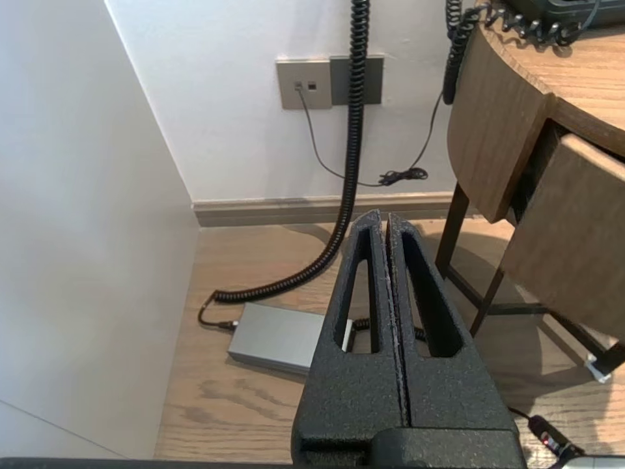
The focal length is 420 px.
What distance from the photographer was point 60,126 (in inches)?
19.33

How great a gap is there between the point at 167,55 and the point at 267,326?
45.6 cm

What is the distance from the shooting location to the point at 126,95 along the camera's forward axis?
0.643 meters

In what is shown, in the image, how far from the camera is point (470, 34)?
1.195 ft

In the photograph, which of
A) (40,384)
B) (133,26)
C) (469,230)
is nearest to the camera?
(40,384)

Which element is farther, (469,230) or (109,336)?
(469,230)

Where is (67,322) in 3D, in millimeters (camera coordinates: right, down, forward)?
(-273, 98, 495)

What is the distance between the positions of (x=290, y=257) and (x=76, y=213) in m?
0.455

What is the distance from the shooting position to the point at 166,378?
0.754m

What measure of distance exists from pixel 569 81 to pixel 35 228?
19.86 inches

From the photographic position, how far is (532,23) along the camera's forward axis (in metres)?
0.333

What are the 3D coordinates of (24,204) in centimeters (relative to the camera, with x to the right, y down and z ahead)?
(-27.8, -2.8, 43.4)

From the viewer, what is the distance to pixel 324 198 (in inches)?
35.84

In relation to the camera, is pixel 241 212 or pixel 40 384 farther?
pixel 241 212

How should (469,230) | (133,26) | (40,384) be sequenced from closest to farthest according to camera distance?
(40,384) → (133,26) → (469,230)

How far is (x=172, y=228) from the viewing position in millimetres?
798

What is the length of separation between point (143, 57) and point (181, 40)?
6.9cm

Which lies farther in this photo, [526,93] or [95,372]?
[95,372]

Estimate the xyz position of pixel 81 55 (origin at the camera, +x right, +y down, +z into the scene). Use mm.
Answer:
(-276, -214, 533)

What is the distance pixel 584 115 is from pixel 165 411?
73.4cm

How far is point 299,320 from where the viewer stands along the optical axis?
0.739 meters

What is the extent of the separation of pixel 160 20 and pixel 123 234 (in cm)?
30.2

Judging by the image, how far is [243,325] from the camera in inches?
29.82
